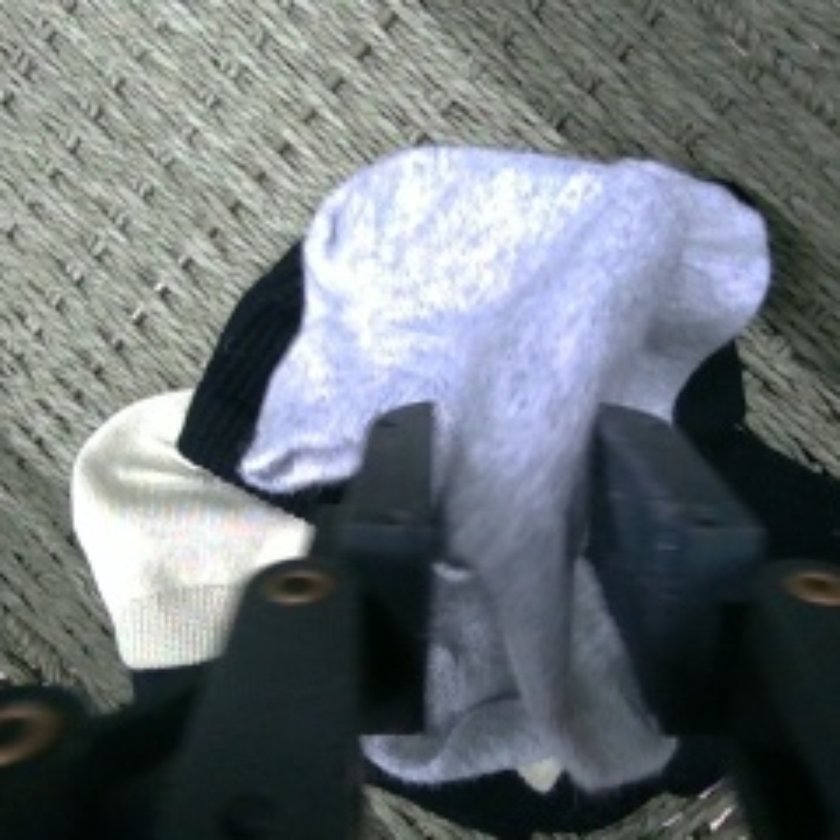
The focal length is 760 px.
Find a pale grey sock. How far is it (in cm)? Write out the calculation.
Location: (533, 285)
Endpoints: (423, 778), (547, 160)
Apparent span = sqrt((547 - 423)^2 + (778 - 160)^2) = 630 px
Actual span ≈ 9.9 cm
Distance from the camera = focal length * actual span / apparent span = 760 * 9.9 / 630 = 11.9 cm
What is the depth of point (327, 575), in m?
0.075
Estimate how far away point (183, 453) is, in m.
0.185
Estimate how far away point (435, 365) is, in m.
0.124
